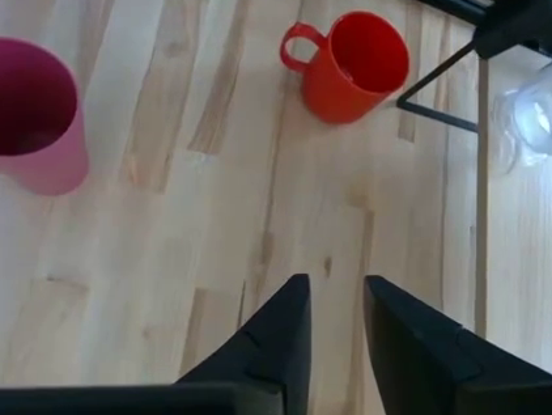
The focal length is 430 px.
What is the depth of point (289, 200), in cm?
44.3
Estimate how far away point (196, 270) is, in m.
0.397
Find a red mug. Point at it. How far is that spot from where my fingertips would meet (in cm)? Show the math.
Where the fingertips would meet: pixel (348, 294), depth ≈ 10.9 cm
Red mug: pixel (359, 36), depth ≈ 42.9 cm
Ahead = object depth - fingertip depth = 42.9 - 10.9 = 32.0 cm
Right of the fingertips ≈ 4.2 cm
Down from the fingertips ≈ -20.6 cm
Total distance = √(ahead² + right² + down²) = √(32.0² + 4.2² + (-20.6)²) = 38.3 cm
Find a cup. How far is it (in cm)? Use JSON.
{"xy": [4, 94], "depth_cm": 29.8}
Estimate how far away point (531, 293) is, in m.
0.340
